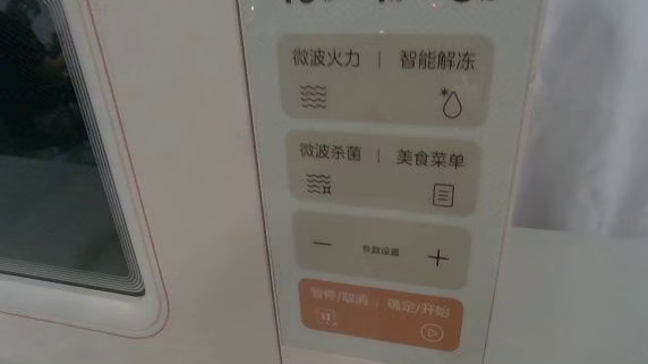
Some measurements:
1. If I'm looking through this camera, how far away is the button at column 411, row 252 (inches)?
5.6 inches
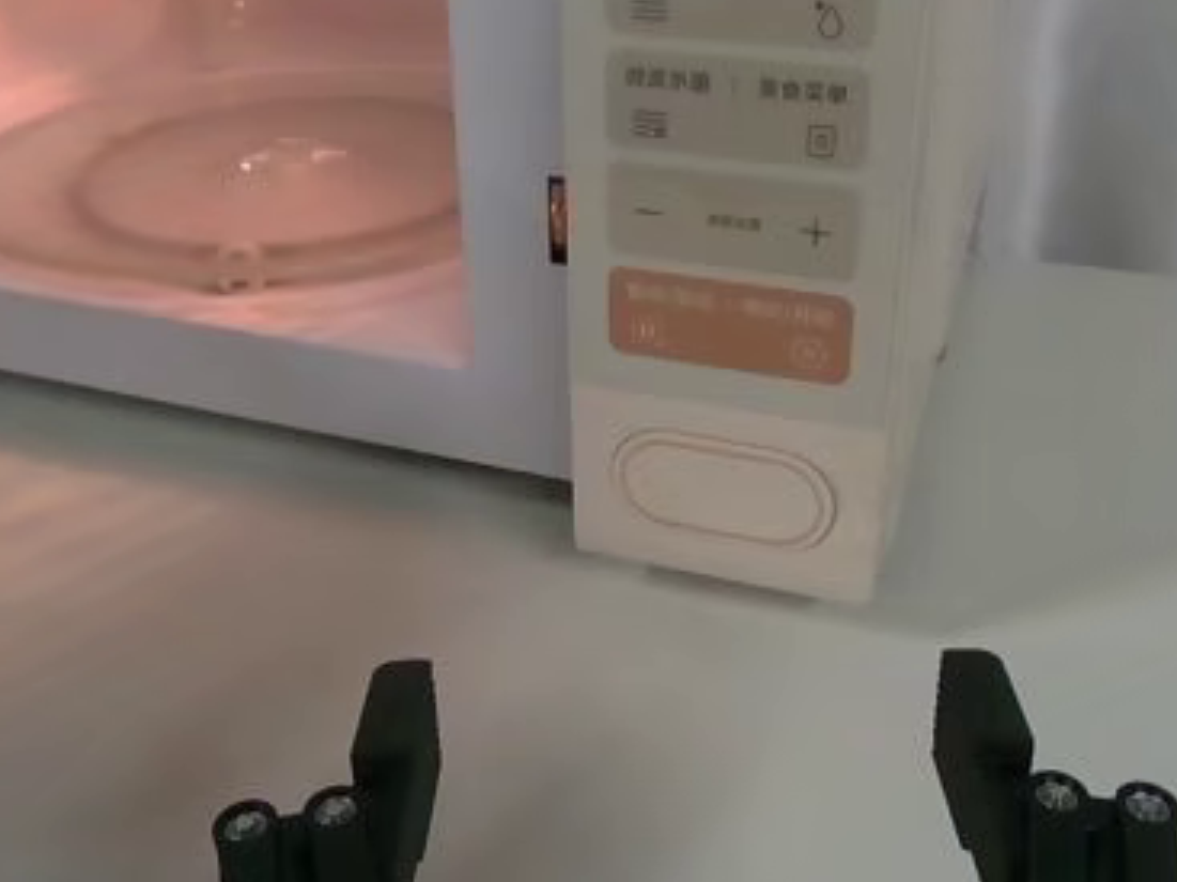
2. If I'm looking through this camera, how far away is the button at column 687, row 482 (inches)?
12.5 inches
